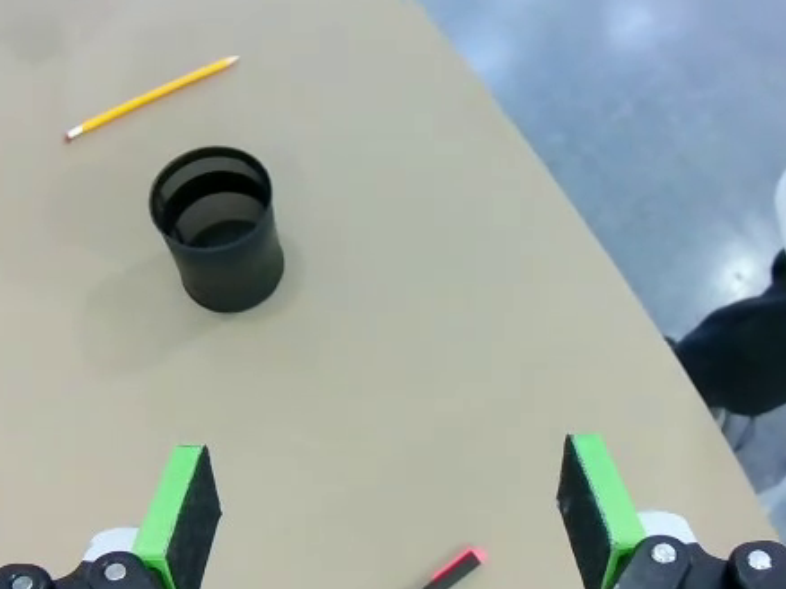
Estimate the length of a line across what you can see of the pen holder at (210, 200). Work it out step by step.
Real size ≈ 12.3 cm
Edges: (198, 149), (239, 311)
Size in the image = √((239 - 198)² + (311 - 149)²) = 167 px
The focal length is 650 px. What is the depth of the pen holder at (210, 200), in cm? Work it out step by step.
Depth = focal length · real size / size in the image = 650 · 12.3 / 167 = 47.9 cm
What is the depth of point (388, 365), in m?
0.475
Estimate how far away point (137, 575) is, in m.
0.093
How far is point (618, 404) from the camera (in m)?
0.467
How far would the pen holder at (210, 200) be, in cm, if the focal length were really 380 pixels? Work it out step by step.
Depth = focal length · real size / size in the image = 380 · 12.3 / 167 = 28.0 cm
